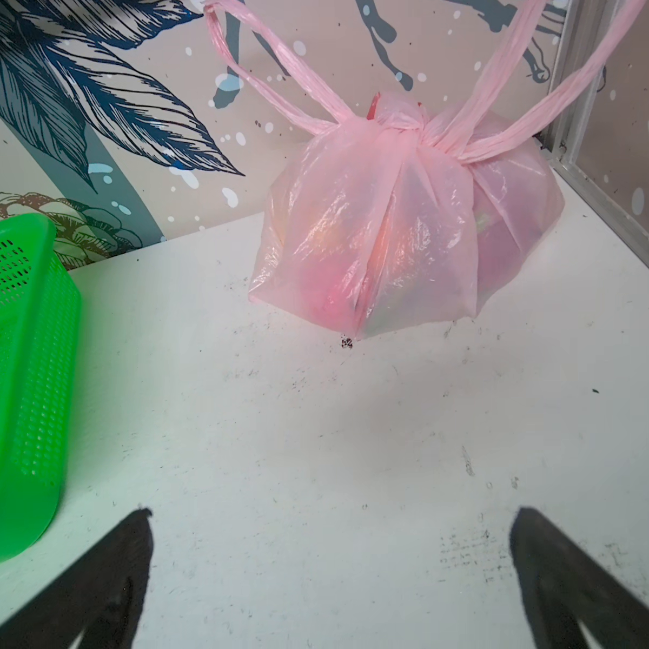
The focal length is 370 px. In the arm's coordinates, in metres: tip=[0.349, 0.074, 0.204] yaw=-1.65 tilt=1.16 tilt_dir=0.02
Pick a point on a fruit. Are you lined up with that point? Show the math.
Fruit: at (381, 250)
Where the gripper would land if lowered straight down: (397, 590)
Offset right in the picture ≈ 0.020 m (as if seen from straight overhead; perspective puts the point's pixel left of the landing spot)
Offset up in the picture ≈ 0.210 m
Picture right, in the arm's axes = (cos(yaw), sin(yaw)) = (cos(-1.65), sin(-1.65)) = (-0.079, -0.997)
Picture up, in the arm's axes = (-sin(yaw), cos(yaw)) = (0.997, -0.079)
Move = offset right * picture right + offset up * picture up = 0.020 * (-0.079, -0.997) + 0.210 * (0.997, -0.079) = (0.208, -0.037) m
New position = tip + move = (0.349, 0.074) + (0.208, -0.037) = (0.557, 0.037) m
Length of the move = sqrt(0.208^2 + (-0.037)^2) = 0.211 m
Lined up (within 0.02 m)? 0.211 >= 0.02, so no
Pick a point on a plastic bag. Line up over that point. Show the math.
Plastic bag: at (321, 224)
Where the gripper would land if lowered straight down: (397, 590)
Offset right in the picture ≈ -0.023 m
Offset up in the picture ≈ 0.219 m
Picture right, in the arm's axes = (cos(yaw), sin(yaw)) = (cos(-1.65), sin(-1.65)) = (-0.079, -0.997)
Picture up, in the arm's axes = (-sin(yaw), cos(yaw)) = (0.997, -0.079)
Move = offset right * picture right + offset up * picture up = -0.023 * (-0.079, -0.997) + 0.219 * (0.997, -0.079) = (0.220, 0.006) m
New position = tip + move = (0.349, 0.074) + (0.220, 0.006) = (0.569, 0.080) m
Length of the move = sqrt(0.220^2 + 0.006^2) = 0.220 m
Lined up already (within 0.02 m)? 0.220 >= 0.02, so no
